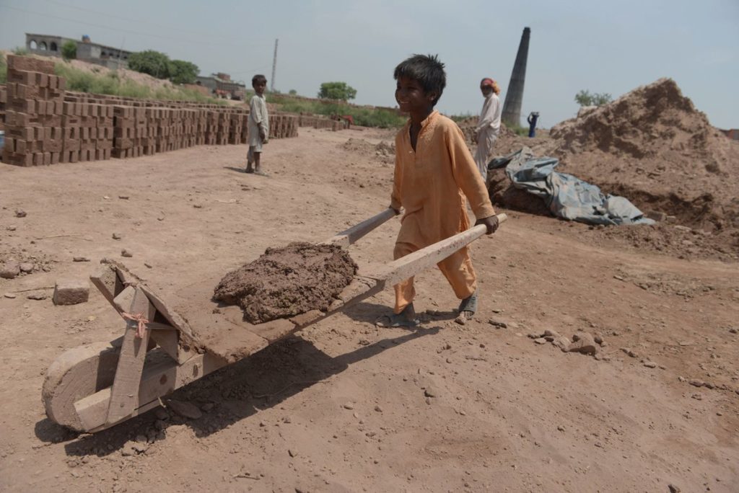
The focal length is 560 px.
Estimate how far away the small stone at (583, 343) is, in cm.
381.8
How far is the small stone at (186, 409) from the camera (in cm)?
255.3
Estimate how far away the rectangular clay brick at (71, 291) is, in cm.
344.7
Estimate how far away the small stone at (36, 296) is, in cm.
348.8
